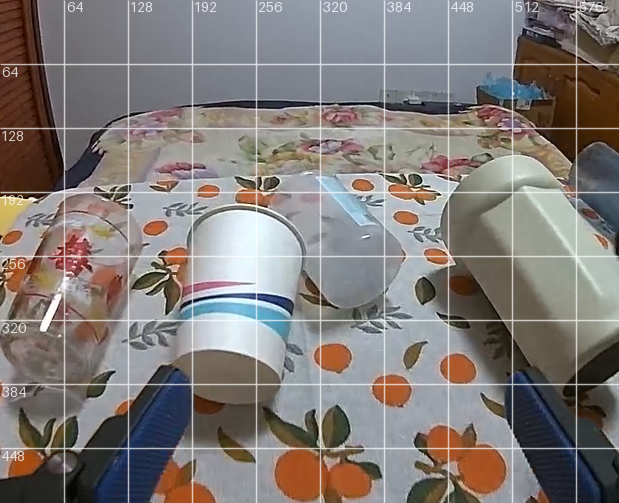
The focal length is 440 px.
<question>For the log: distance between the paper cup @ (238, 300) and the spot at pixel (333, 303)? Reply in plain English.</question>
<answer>As the crow flies, the paper cup @ (238, 300) to the spot at pixel (333, 303) is 3.2 inches.</answer>
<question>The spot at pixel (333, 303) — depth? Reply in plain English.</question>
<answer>The camera is separated from the spot at pixel (333, 303) by 10.1 inches.</answer>
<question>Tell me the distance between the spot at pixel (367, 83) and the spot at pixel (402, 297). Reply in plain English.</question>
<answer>A string stretched from the spot at pixel (367, 83) to the spot at pixel (402, 297) would measure 80.0 inches.</answer>
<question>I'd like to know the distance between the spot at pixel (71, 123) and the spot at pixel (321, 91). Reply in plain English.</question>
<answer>From the spot at pixel (71, 123) to the spot at pixel (321, 91) it is 52.4 inches.</answer>
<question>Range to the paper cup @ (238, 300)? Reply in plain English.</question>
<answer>Measured from the camera, the paper cup @ (238, 300) is 7.6 inches away.</answer>
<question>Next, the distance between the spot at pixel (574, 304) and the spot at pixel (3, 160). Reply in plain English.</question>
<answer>Between the spot at pixel (574, 304) and the spot at pixel (3, 160), the distance is 43.2 inches.</answer>
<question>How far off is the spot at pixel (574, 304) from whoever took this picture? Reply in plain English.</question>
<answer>The range from the camera to the spot at pixel (574, 304) is 7.1 inches.</answer>
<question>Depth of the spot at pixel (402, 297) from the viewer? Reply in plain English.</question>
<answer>Along the camera's viewing axis, the spot at pixel (402, 297) is 10.9 inches out.</answer>
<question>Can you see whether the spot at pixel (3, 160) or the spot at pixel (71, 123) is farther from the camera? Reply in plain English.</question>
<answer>Of the spot at pixel (3, 160) and the spot at pixel (71, 123), the more distant from the viewpoint is the spot at pixel (71, 123).</answer>
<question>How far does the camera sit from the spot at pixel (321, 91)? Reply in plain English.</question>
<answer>The camera sees the spot at pixel (321, 91) at a depth of 82.4 inches.</answer>
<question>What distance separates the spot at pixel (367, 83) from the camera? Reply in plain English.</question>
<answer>The camera is separated from the spot at pixel (367, 83) by 82.3 inches.</answer>
